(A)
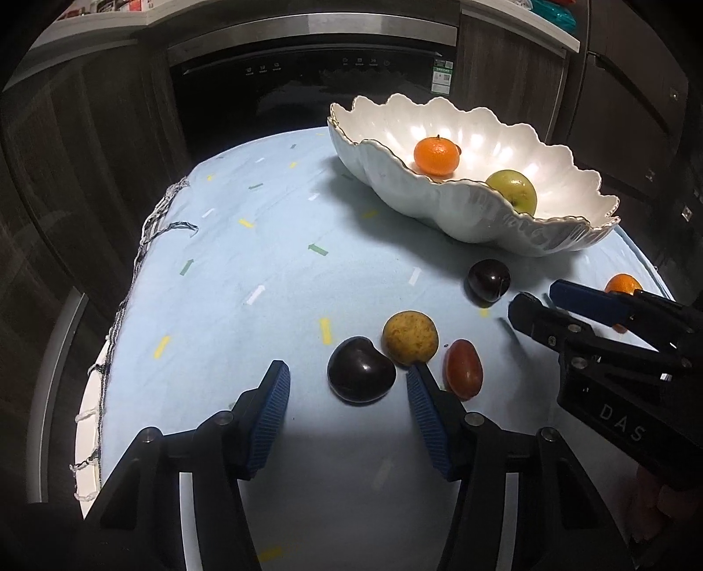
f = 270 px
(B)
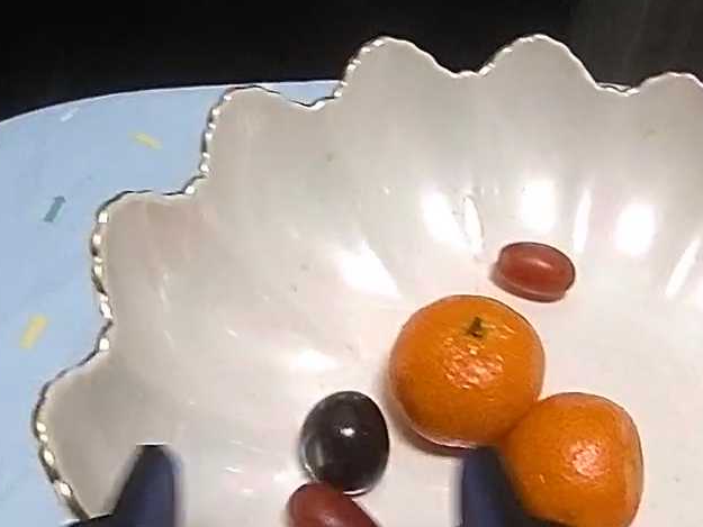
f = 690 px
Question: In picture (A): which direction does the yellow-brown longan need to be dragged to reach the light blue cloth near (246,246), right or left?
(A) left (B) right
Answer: A

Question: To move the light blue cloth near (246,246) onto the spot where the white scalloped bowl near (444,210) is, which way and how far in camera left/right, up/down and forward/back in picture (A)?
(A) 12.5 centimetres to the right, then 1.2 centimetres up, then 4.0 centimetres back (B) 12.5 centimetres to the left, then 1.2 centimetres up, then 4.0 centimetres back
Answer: A

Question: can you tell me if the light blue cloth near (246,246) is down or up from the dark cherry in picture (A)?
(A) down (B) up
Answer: B

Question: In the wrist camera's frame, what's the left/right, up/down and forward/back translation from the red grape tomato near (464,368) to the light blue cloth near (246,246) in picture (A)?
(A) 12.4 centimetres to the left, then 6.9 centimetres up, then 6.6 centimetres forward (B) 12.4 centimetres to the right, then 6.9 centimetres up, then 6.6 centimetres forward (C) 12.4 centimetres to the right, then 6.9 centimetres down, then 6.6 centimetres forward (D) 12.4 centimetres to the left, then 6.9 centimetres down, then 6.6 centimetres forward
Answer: A

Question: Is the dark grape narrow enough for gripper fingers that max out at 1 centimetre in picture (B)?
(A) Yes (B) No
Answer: B

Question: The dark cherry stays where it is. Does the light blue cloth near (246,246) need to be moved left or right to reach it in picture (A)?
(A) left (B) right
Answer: B

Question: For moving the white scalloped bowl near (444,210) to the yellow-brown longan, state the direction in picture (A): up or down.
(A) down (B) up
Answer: A

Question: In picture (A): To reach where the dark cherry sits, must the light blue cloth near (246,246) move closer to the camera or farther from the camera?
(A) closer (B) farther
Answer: A

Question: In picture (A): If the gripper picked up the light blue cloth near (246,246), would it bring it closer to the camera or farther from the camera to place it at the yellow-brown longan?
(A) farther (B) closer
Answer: B

